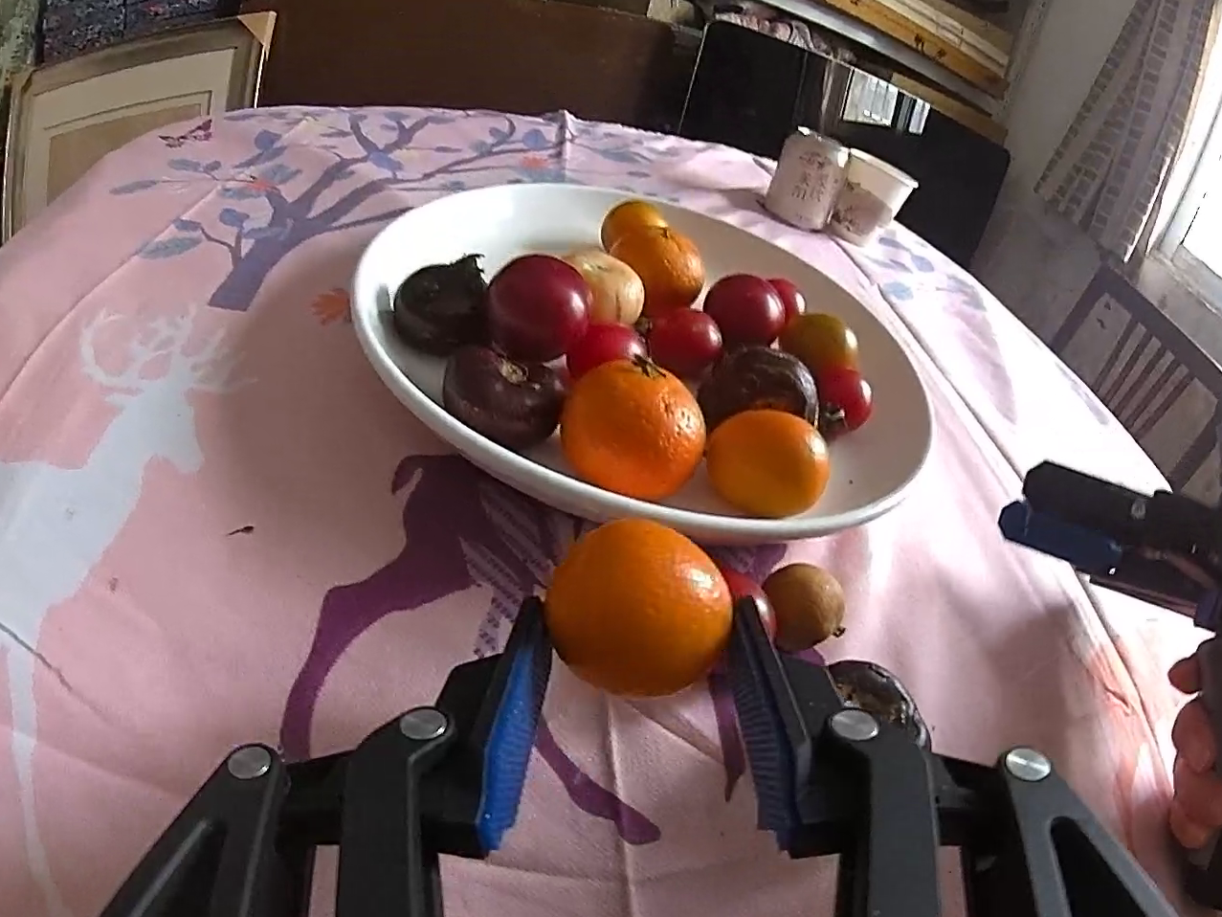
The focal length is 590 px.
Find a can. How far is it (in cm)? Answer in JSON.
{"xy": [812, 165], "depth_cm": 46.7}
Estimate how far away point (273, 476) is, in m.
0.167
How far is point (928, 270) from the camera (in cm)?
51.5
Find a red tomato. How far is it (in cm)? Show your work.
Pixel: (605, 342)
Edge pixels: (566, 357), (638, 333)
Apparent span = √((638 - 566)² + (357 - 333)²) = 76 px
Actual span ≈ 2.9 cm
Distance = focal length × actual span / apparent span = 590 × 2.9 / 76 = 22.5 cm
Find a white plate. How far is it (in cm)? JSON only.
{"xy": [503, 221], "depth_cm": 28.9}
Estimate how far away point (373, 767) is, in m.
0.066
